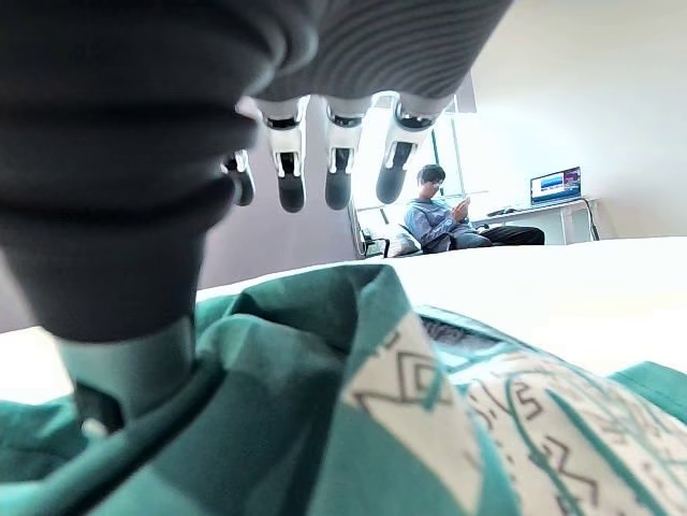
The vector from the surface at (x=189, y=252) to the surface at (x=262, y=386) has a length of 3.2 centimetres.
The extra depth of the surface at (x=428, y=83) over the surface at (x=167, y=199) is 3.4 centimetres.
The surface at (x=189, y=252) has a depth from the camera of 6.3 centimetres.
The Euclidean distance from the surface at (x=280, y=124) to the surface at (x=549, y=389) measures 13.7 centimetres.
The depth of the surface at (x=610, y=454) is 7.6 centimetres.
